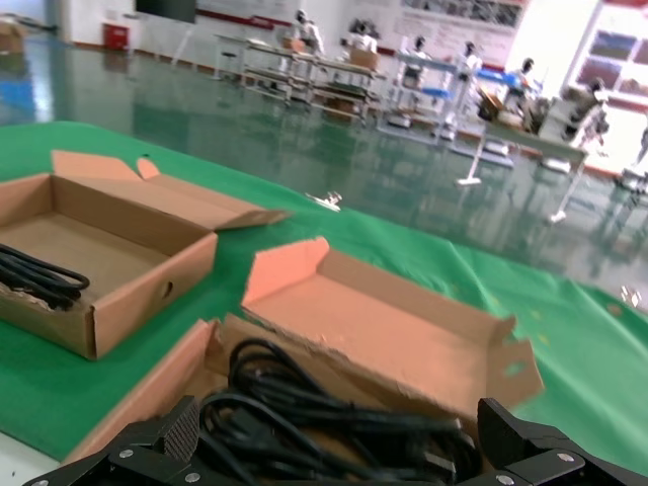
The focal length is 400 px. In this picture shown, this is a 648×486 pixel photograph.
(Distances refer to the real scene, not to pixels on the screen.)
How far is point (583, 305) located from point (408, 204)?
2.098 m

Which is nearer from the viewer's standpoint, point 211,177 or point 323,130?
point 211,177

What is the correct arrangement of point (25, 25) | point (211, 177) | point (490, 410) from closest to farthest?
1. point (490, 410)
2. point (211, 177)
3. point (25, 25)

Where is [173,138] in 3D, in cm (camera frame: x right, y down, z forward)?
(-112.6, -78.6, 292.5)

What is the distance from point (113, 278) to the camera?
1.403 feet

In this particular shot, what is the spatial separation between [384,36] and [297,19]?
0.978m

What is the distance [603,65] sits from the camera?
3.416m

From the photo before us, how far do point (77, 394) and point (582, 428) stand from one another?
427 millimetres

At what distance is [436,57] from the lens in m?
3.877

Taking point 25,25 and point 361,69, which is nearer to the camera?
point 361,69

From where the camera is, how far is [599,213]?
3.087 m

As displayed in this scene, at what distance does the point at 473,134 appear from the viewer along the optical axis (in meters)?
3.927

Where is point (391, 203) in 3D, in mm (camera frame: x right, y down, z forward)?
(428, -270, 2597)

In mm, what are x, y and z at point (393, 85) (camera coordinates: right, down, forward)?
(693, -1628, 4053)

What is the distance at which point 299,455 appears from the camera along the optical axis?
0.251 m

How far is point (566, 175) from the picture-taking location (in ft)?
11.967

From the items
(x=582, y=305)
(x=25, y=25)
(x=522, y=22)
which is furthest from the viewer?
(x=25, y=25)

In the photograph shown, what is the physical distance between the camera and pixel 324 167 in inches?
116.62

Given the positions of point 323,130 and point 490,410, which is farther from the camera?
point 323,130

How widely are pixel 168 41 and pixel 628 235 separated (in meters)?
5.151

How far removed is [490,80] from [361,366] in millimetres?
3796

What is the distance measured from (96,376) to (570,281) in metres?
0.648

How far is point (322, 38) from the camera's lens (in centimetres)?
429.7
